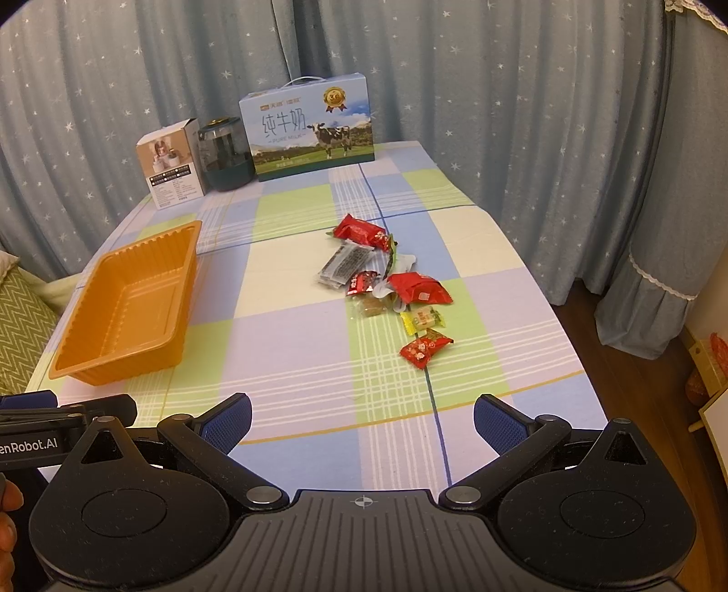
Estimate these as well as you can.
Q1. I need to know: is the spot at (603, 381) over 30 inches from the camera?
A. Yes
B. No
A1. A

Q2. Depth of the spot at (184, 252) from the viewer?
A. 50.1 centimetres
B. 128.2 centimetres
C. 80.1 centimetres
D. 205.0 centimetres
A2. A

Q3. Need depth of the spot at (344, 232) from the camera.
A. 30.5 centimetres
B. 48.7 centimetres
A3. B

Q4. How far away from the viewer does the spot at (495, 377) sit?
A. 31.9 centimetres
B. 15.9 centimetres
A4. A

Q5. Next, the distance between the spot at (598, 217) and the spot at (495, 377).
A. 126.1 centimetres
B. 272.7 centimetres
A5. A

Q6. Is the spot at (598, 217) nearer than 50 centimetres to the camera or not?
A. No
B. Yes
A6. A

